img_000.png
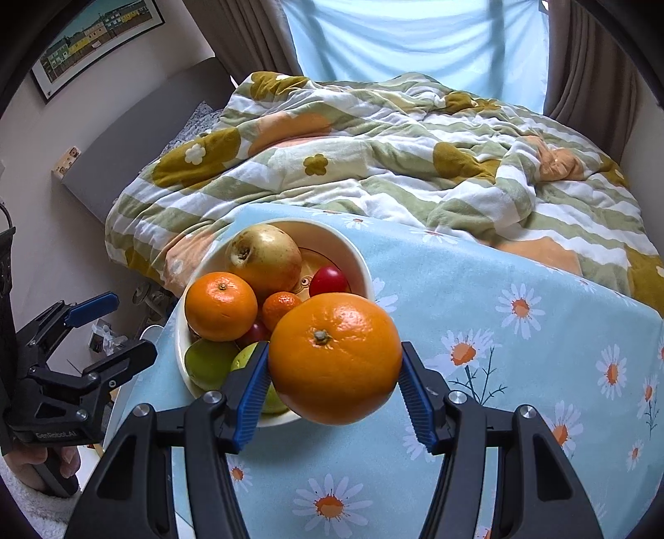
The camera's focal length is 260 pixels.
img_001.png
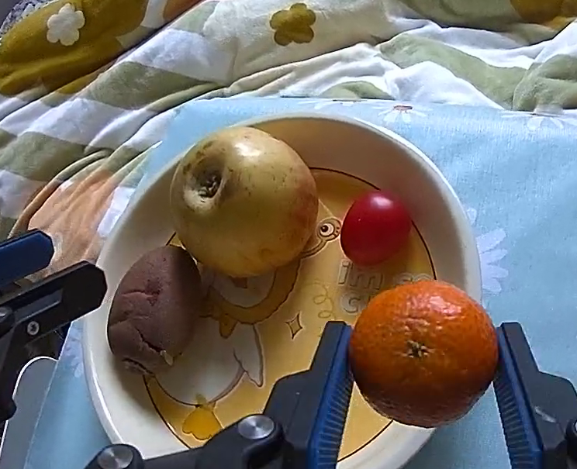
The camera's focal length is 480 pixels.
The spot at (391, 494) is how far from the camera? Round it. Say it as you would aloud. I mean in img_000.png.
fourteen centimetres
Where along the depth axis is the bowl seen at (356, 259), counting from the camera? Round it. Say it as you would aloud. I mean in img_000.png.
twenty-one centimetres
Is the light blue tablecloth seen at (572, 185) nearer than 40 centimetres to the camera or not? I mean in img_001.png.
yes
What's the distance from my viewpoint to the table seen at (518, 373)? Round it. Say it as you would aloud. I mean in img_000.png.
sixteen centimetres
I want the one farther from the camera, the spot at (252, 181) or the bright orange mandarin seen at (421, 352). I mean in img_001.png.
the spot at (252, 181)
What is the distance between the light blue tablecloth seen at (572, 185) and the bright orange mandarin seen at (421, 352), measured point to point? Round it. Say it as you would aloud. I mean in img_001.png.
seventeen centimetres
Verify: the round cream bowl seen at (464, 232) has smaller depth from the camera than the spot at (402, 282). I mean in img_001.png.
yes
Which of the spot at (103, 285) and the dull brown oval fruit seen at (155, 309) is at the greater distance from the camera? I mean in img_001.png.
the dull brown oval fruit seen at (155, 309)
